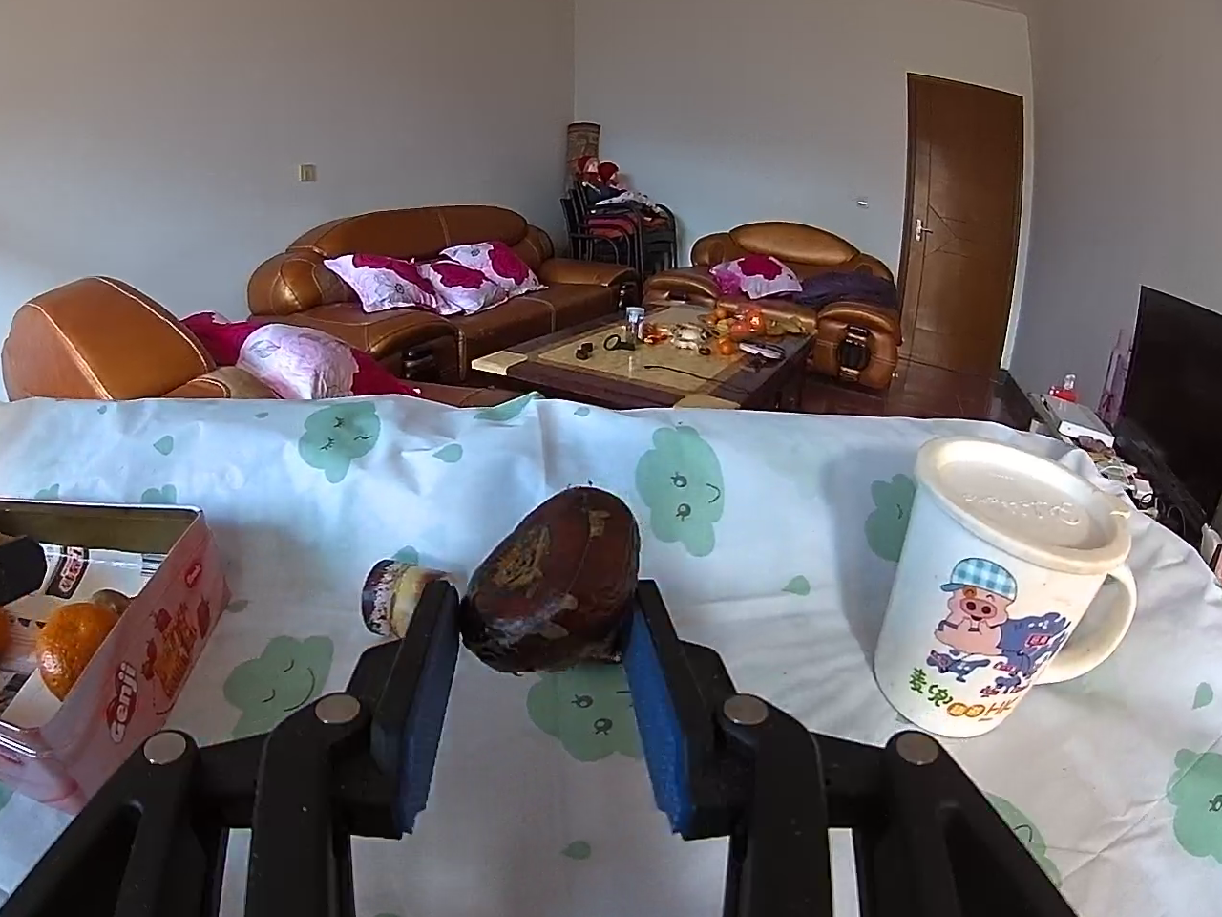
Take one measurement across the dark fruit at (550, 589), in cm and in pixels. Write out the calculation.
Actual span ≈ 3.6 cm
Edge pixels: (546, 670), (555, 494)
Span in the image = sqrt((555 - 546)^2 + (670 - 494)^2) = 176 px
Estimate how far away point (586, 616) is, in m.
0.106
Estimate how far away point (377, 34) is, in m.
2.609
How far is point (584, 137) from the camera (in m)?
4.244
